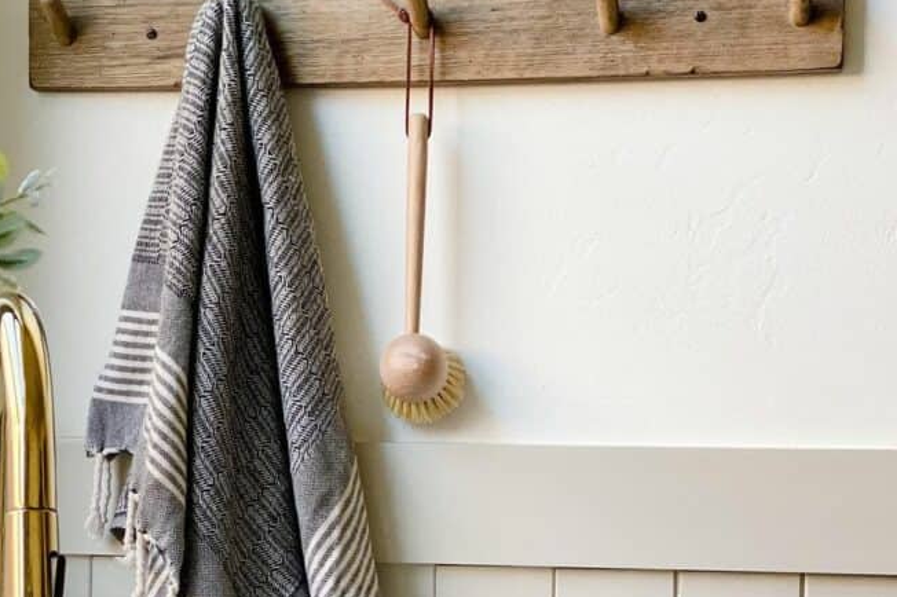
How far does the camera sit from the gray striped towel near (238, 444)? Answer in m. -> about 1.88 m
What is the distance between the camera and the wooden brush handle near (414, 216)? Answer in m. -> about 1.88 m
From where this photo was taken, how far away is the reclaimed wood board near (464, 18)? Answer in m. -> about 1.90 m
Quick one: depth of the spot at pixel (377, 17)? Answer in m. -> about 1.91 m
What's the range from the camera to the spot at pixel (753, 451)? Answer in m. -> about 1.87 m
